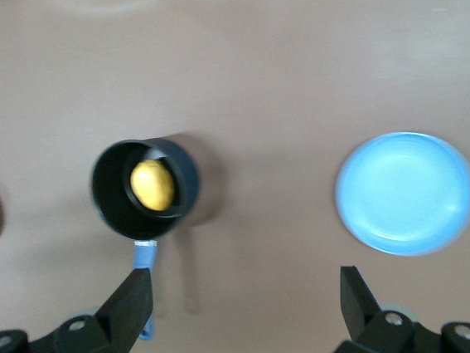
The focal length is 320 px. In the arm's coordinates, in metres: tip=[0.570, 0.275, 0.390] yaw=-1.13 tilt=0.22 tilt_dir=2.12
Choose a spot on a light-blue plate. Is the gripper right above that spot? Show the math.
Light-blue plate: at (406, 193)
Where the gripper would land: (308, 158)
Offset right in the image ≈ 0.158 m
Offset up in the image ≈ -0.052 m
Image right, in the arm's axes = (cos(yaw), sin(yaw)) = (cos(-1.13), sin(-1.13)) = (0.427, -0.904)
Image up, in the arm's axes = (-sin(yaw), cos(yaw)) = (0.904, 0.427)
Move = offset right * image right + offset up * image up = 0.158 * (0.427, -0.904) + (-0.052) * (0.904, 0.427) = (0.020, -0.165) m
New position = tip + move = (0.570, 0.275) + (0.020, -0.165) = (0.590, 0.110) m
Length of the move = sqrt(0.020^2 + (-0.165)^2) = 0.166 m
Lined up (within 0.02 m)? 0.166 >= 0.02, so no
